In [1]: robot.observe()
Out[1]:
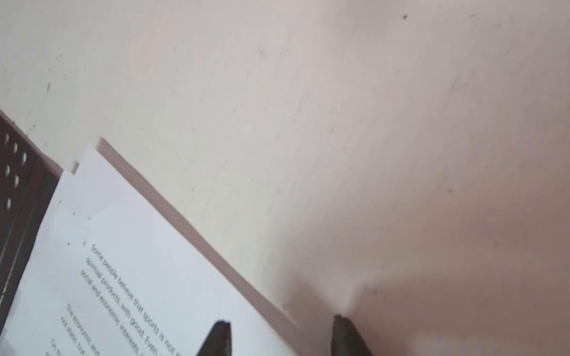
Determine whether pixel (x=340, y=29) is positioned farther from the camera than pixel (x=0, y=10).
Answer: No
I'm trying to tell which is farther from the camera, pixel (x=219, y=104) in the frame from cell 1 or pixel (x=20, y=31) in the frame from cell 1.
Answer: Pixel (x=20, y=31) in the frame from cell 1
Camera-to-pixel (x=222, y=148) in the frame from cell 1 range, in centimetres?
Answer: 12.9 cm
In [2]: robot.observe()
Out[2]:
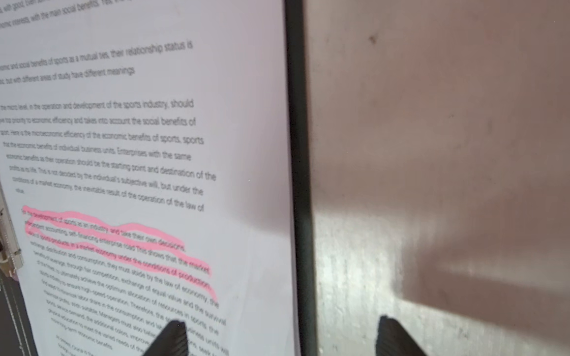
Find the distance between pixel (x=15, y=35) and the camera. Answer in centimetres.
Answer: 15.6 cm
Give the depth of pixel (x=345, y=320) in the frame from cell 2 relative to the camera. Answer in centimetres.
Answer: 12.1 cm
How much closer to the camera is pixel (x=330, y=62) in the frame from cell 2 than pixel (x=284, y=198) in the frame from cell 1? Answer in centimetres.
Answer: 2.1 cm
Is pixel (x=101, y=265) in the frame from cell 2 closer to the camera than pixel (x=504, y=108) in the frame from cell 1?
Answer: No
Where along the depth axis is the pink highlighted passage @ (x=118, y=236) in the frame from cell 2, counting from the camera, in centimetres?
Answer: 16.7 cm
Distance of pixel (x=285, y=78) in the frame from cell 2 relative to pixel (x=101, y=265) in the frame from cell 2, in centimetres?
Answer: 14.9 cm
